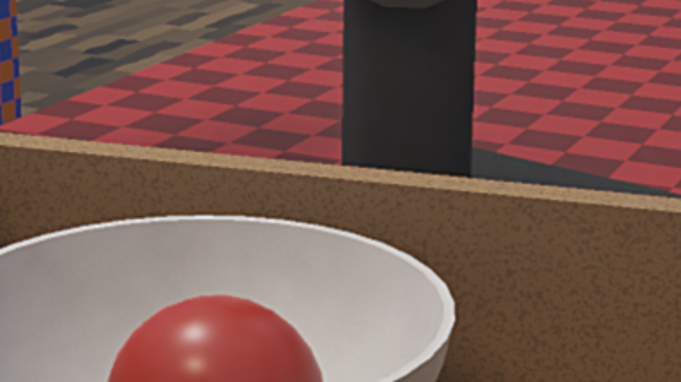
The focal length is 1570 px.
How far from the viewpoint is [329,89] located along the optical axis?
0.947m

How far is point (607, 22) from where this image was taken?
1137mm

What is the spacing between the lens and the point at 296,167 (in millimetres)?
548

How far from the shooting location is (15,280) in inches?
19.79
